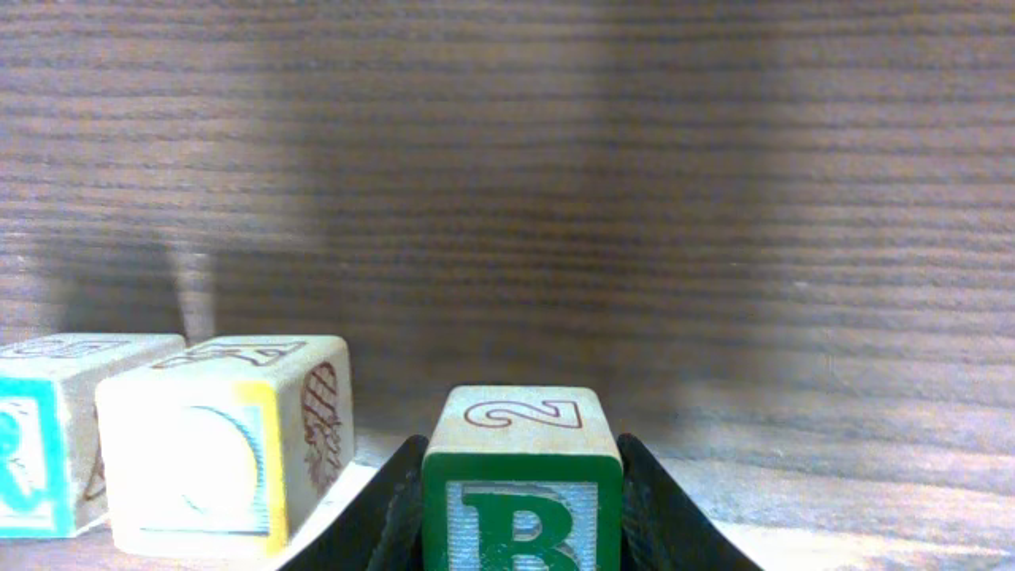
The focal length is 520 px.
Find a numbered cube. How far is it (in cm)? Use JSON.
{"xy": [524, 468], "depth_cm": 7.4}
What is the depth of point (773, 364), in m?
0.103
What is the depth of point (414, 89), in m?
0.100
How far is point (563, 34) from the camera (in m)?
0.097
